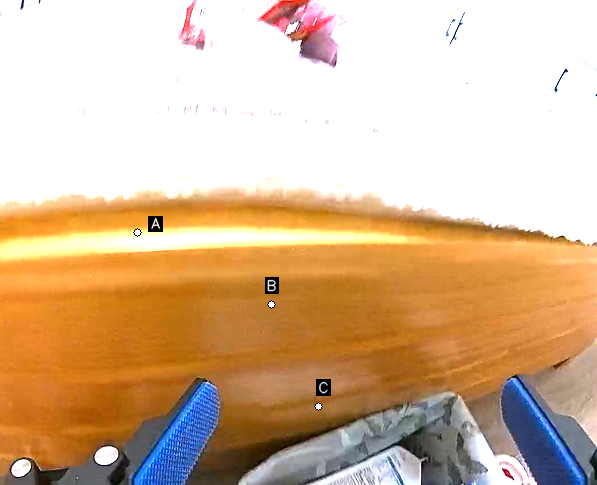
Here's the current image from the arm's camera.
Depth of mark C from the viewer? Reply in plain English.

0.265 m, roughly.

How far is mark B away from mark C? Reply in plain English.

I'd say 0.148 m.

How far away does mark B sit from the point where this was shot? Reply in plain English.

Approximately 0.162 m.

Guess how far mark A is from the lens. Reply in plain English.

The depth is 0.129 m.

